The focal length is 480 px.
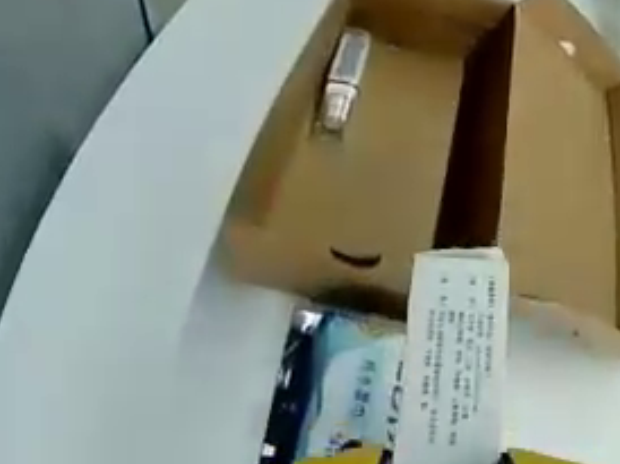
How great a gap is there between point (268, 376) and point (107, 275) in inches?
5.68

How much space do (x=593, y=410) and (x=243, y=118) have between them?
37.3cm

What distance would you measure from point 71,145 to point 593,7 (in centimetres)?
67.8

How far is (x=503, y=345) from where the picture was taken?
11.5 centimetres

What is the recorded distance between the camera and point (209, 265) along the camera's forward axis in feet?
1.137

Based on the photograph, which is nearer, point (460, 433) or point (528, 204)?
point (460, 433)

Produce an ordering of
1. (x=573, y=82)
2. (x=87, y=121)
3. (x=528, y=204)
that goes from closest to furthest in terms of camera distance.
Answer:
1. (x=528, y=204)
2. (x=573, y=82)
3. (x=87, y=121)

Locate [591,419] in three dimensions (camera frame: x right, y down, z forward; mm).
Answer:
(200, 143, 288)

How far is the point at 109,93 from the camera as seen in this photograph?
44.2 centimetres

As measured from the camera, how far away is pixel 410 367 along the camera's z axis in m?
0.118

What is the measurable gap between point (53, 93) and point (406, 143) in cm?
32.9

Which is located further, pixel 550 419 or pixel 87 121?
pixel 87 121

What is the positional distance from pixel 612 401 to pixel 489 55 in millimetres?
326

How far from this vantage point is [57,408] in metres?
0.294

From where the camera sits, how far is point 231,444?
289 millimetres

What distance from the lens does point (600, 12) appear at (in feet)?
1.756

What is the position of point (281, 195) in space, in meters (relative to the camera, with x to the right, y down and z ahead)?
(-0.022, -0.028, 0.371)

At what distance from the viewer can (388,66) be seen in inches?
17.39

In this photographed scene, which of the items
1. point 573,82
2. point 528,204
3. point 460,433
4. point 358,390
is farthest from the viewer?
point 573,82

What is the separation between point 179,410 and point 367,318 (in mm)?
148

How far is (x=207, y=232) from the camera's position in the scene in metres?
0.359

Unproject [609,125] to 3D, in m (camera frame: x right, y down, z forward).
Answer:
(0.294, -0.110, 0.400)

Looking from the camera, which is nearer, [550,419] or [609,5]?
[550,419]
